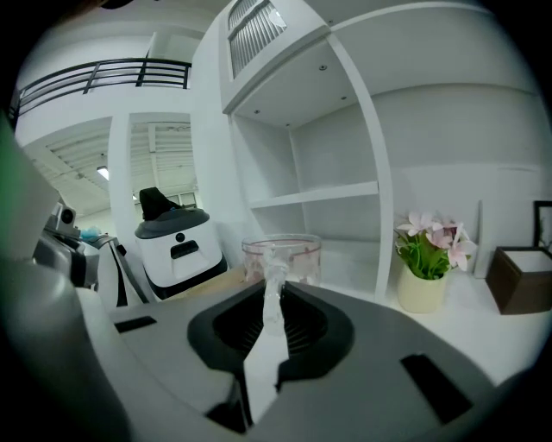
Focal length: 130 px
<question>Relative to the camera, is the surface at <197, 109> nearer than the surface at <354, 203>?</question>
<answer>No.</answer>
<question>Locate any cup and estimate the distance from the camera (centimeters).</question>
<answer><281, 255>, 11.5 centimetres</answer>
